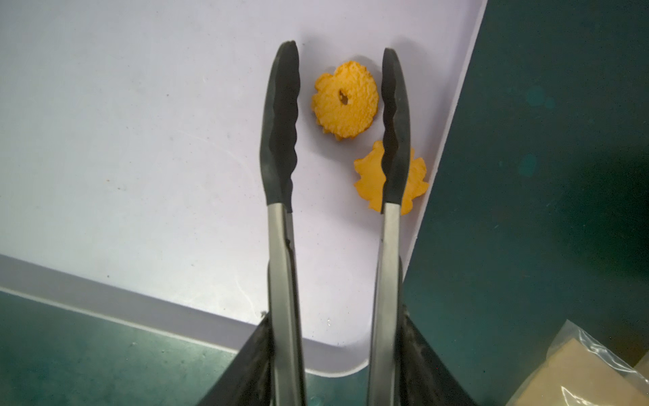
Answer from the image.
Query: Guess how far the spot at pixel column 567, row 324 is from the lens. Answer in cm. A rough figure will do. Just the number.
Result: 17
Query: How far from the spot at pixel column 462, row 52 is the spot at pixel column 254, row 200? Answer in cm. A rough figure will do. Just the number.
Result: 16
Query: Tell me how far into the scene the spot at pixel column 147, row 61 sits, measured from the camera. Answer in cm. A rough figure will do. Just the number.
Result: 14
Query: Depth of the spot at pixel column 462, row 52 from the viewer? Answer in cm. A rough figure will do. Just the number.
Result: 15
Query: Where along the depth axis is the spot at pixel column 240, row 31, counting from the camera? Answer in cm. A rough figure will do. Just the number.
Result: 15
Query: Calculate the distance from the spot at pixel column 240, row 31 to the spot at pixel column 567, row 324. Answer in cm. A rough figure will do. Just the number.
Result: 30
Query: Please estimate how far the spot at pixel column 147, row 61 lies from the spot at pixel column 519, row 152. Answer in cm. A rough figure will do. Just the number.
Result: 25
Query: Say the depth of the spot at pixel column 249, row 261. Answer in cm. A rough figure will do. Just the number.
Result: 15
